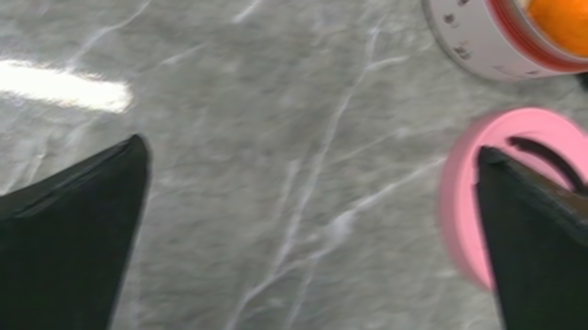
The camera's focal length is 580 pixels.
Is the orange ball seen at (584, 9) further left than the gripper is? No
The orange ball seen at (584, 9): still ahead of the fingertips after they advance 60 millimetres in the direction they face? Yes
